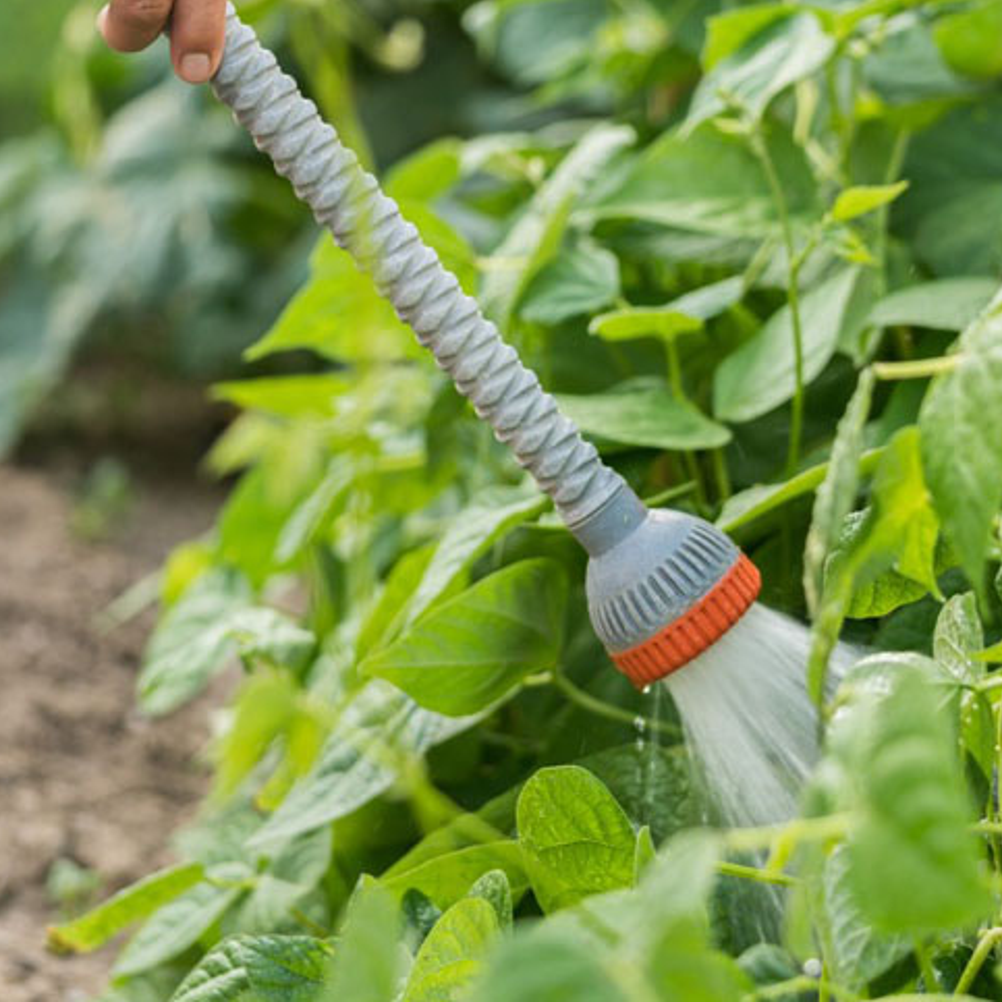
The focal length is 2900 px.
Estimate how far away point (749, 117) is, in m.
1.267
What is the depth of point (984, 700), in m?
0.996
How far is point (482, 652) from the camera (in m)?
1.132
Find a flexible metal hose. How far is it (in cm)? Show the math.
Location: (422, 293)
Opposite edges: (227, 40), (621, 534)
Apparent size = √((621 − 227)² + (534 − 40)²) = 632 px
Actual size ≈ 23.1 cm
Depth = focal length × actual size / apparent size = 2900 × 23.1 / 632 = 106.0 cm
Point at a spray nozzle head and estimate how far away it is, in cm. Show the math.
Location: (666, 594)
Opposite edges: (608, 652), (725, 534)
Apparent size = √((725 − 608)² + (652 − 534)²) = 166 px
Actual size ≈ 5.9 cm
Depth = focal length × actual size / apparent size = 2900 × 5.9 / 166 = 103.1 cm
